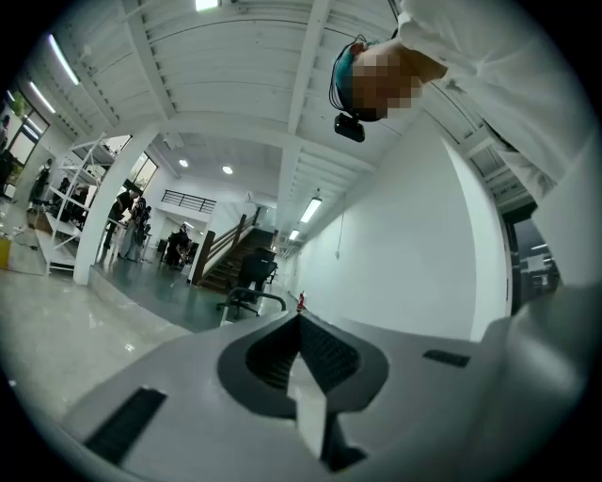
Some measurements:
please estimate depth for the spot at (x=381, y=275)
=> approximately 4.1 feet
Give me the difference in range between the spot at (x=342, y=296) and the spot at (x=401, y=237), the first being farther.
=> approximately 2.4 feet
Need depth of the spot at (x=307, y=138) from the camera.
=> approximately 5.0 feet
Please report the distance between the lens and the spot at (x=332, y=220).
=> approximately 10.0 feet
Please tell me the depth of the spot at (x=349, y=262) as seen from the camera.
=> approximately 6.4 feet
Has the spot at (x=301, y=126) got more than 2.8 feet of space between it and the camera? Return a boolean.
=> true
